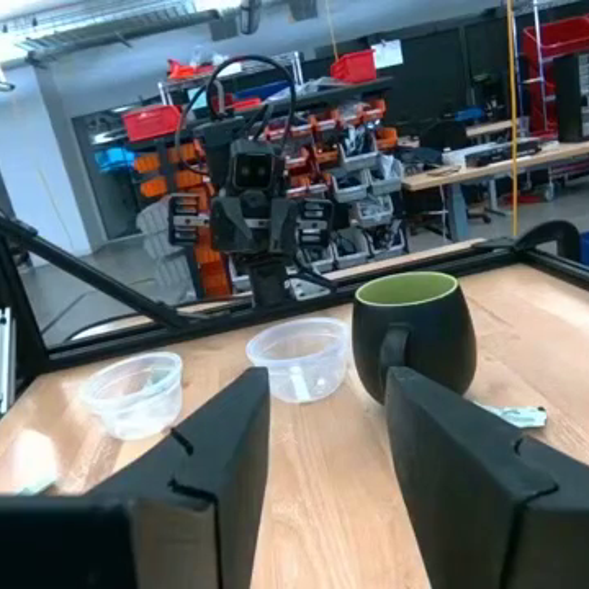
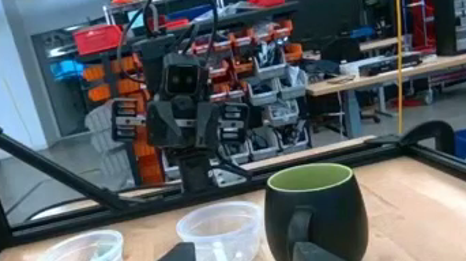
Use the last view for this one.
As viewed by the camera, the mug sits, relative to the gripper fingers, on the right.
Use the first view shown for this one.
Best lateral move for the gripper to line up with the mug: right.
